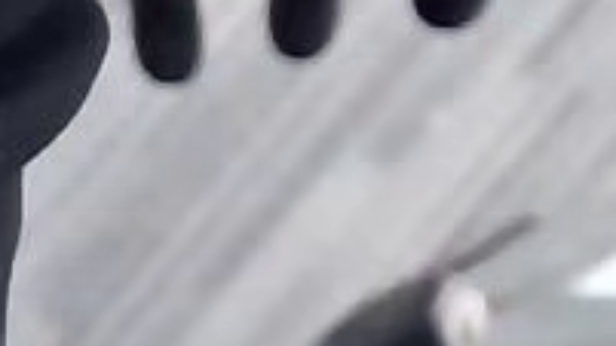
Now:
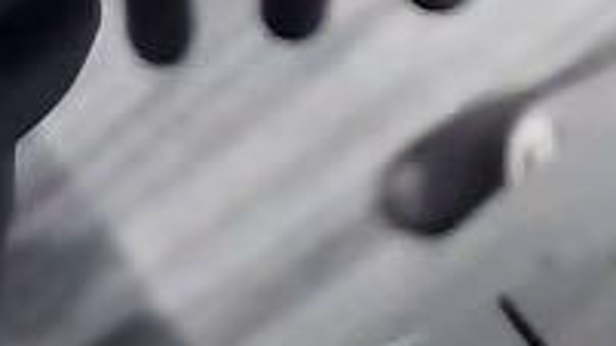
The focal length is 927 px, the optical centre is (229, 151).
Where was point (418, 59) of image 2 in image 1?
[308, 275]
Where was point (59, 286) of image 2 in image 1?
out of view
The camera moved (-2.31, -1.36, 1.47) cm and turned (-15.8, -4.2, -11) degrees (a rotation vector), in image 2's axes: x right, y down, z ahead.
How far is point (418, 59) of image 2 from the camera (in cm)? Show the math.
Match in image 1: (308, 275)
Lens distortion: small
Without the rotation = (308, 275) rotated by (15.8, 4.2, 11) degrees = (376, 39)
Parallax in x = 376 - 418 = -42 px
Pixels from centre = 376 - 229 = 147 px
Depth = (focal length * move right - pixels from centre * move ahead) / parallax = (927 * (-2.31) - 147 * 1.47) / (-42) = (-2141.37 - 216.09) / (-42) = -2357.46 / (-42) = 56.1 cm
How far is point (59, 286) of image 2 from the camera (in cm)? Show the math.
Match in image 1: out of view, so can't triangulate
Depth: about 63.7 cm
